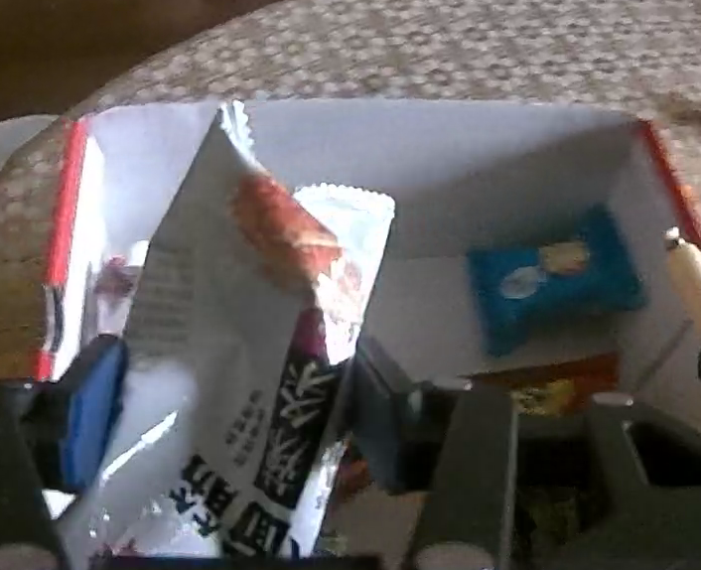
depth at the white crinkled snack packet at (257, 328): 0.136 meters
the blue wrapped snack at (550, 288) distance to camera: 0.364 meters
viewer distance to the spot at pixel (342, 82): 0.493 meters
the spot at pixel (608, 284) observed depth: 0.356 meters
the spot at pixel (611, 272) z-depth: 0.359 meters
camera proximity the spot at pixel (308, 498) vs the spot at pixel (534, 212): the spot at pixel (308, 498)
